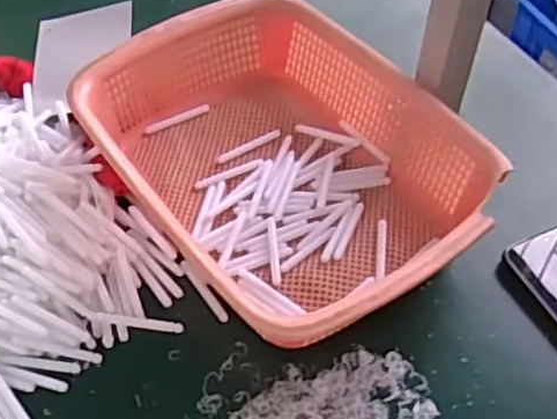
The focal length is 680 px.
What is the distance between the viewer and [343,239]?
0.500 metres

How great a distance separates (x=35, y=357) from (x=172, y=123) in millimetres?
227

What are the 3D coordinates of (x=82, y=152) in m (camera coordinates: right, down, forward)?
(-0.154, -0.045, 0.531)

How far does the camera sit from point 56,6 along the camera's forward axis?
0.734 m

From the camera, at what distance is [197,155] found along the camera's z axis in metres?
0.562

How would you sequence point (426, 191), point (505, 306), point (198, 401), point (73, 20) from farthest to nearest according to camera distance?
point (73, 20) > point (426, 191) > point (505, 306) > point (198, 401)

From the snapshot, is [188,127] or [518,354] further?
[188,127]

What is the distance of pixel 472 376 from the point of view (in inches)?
17.36

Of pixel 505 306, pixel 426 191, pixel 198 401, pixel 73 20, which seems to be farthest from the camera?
pixel 73 20

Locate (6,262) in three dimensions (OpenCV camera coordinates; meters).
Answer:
(-0.185, 0.036, 0.459)

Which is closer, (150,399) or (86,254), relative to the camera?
(150,399)

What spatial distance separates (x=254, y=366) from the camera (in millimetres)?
445

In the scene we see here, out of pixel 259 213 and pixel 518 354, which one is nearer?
pixel 518 354

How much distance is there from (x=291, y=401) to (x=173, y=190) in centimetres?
20.1

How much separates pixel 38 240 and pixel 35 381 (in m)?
0.096

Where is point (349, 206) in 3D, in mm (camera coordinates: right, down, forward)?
(54, -2, 518)

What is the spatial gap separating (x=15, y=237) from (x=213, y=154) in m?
0.173

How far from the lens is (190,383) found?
1.436ft

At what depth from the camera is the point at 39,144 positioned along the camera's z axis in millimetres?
533

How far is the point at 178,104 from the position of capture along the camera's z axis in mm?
588

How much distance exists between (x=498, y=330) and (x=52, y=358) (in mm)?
299

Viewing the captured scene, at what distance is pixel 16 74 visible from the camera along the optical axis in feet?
1.931
